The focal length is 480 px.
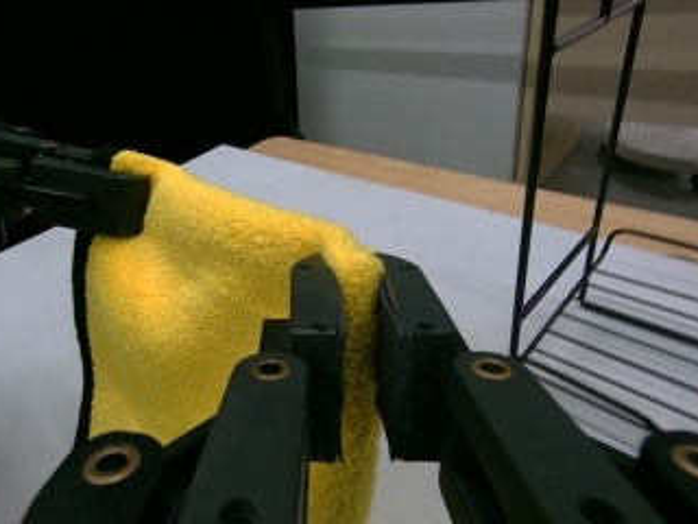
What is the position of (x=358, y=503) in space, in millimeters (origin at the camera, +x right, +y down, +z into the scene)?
(2, 50, 99)

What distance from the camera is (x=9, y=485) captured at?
0.853 feet

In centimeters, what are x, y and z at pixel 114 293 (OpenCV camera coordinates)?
(-8.5, 1.1, 16.5)

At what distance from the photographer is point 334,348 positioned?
0.074 m

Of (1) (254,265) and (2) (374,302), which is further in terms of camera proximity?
(1) (254,265)

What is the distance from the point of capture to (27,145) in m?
0.175

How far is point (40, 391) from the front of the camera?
0.318 meters

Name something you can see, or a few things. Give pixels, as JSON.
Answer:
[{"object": "wire rack", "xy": [594, 217]}]

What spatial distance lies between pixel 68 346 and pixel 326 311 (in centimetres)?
35.6

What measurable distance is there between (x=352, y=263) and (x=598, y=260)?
33.4cm

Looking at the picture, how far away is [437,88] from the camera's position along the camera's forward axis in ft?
4.997

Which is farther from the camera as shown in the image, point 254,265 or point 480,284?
point 480,284

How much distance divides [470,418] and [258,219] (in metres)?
0.088

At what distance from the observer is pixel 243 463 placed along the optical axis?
4.9cm

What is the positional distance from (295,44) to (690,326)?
170.1 cm

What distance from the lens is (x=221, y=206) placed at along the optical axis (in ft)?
0.496

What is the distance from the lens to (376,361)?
0.315ft

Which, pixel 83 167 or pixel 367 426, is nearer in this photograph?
pixel 367 426
